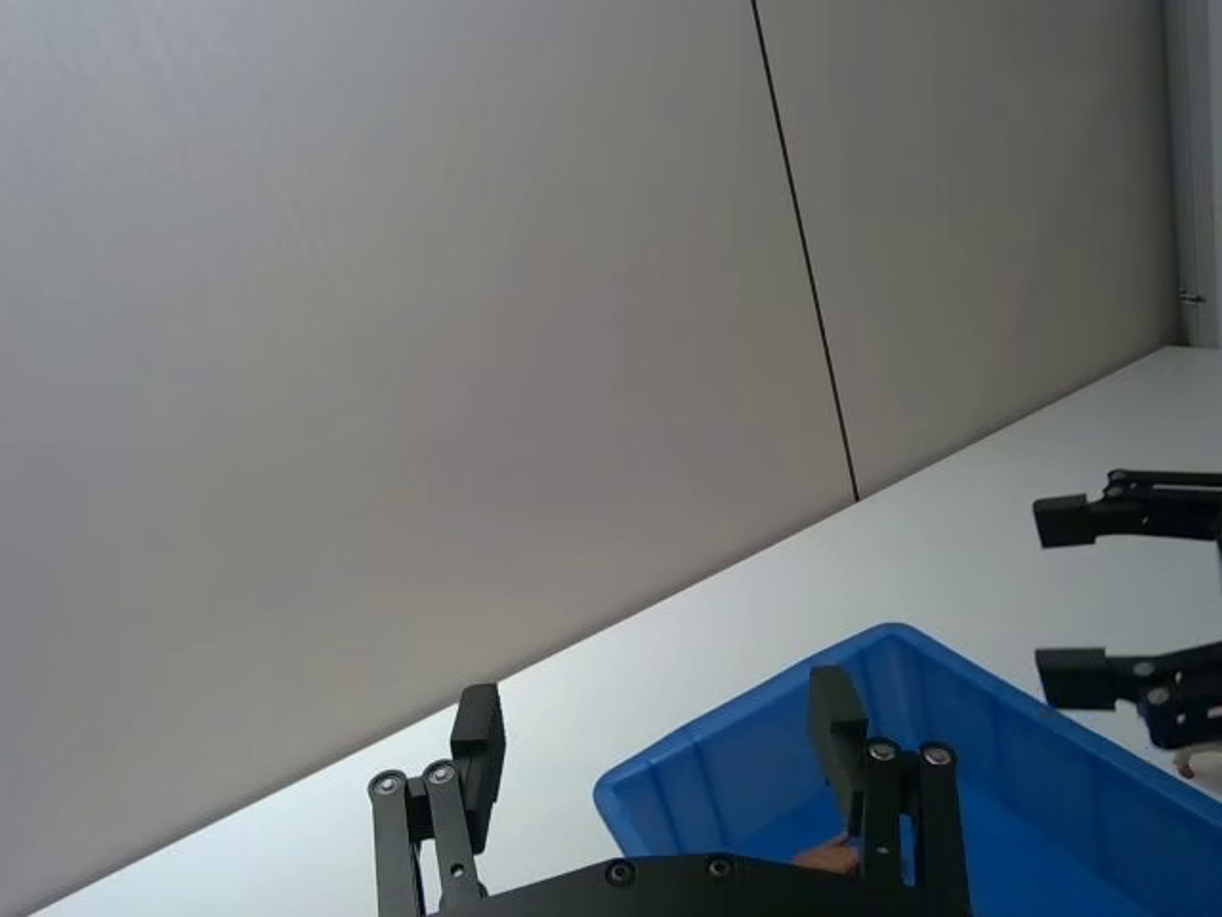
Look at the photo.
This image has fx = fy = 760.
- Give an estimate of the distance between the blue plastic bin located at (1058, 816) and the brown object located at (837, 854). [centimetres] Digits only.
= 9.2
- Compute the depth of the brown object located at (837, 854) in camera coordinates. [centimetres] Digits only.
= 31.9
